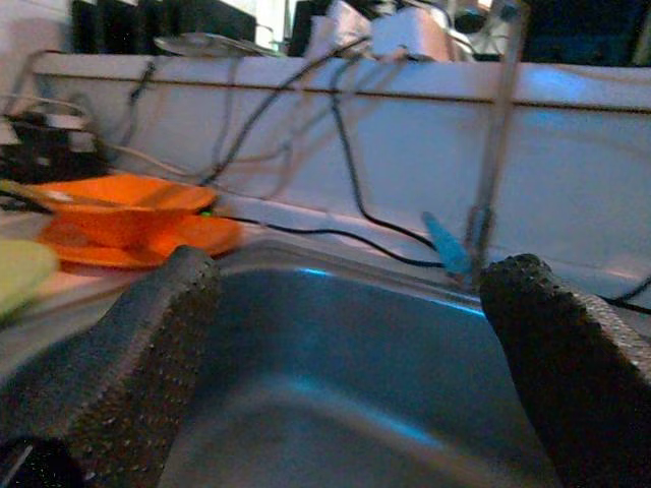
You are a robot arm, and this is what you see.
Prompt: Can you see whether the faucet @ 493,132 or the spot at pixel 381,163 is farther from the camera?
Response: Looking at the faucet @ 493,132 and the spot at pixel 381,163, the one further back is the spot at pixel 381,163.

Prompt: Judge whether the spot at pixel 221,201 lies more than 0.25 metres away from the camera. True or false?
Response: True

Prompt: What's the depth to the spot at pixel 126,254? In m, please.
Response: The image puts the spot at pixel 126,254 at a depth of 0.436 metres.

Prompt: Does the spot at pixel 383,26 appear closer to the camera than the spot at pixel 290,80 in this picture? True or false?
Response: True

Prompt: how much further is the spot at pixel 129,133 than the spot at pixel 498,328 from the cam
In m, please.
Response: Behind the spot at pixel 498,328, at a greater camera distance, sits the spot at pixel 129,133, by 0.620 metres.

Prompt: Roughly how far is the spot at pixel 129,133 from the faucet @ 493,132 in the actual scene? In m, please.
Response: Measured in 3D, the distance from the spot at pixel 129,133 to the faucet @ 493,132 is 0.605 metres.

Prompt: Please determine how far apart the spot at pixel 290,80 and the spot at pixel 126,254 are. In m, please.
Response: A straight line from the spot at pixel 290,80 to the spot at pixel 126,254 would be 0.284 metres long.

